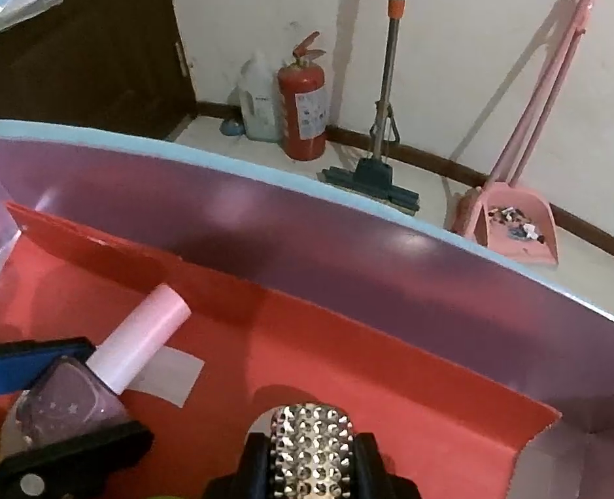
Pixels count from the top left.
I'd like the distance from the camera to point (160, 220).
132 millimeters
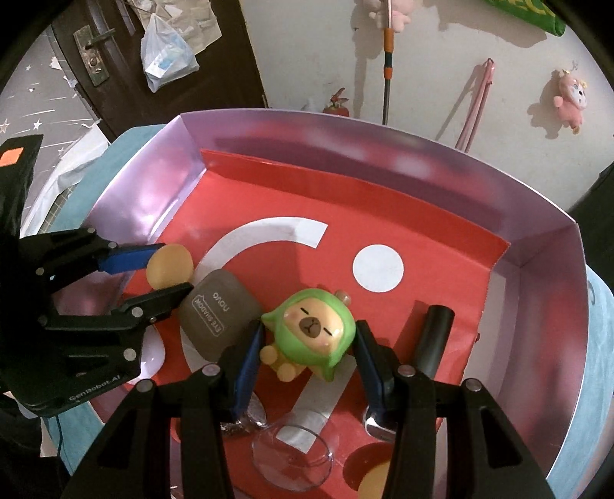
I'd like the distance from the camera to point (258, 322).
114 millimeters
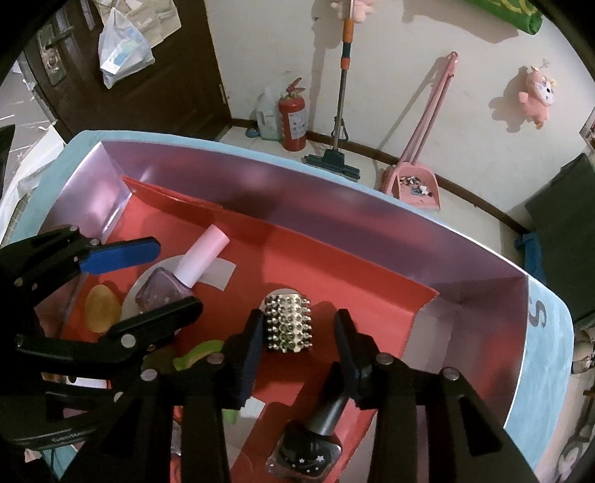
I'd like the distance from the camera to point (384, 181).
1050 millimeters
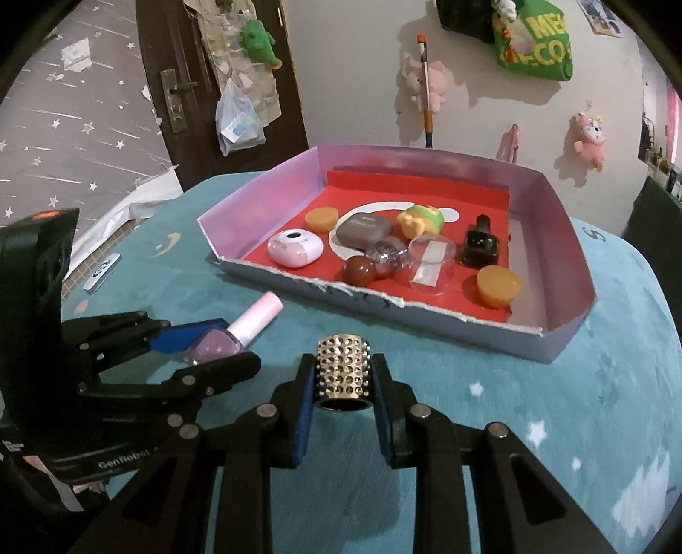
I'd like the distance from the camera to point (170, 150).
640 millimeters
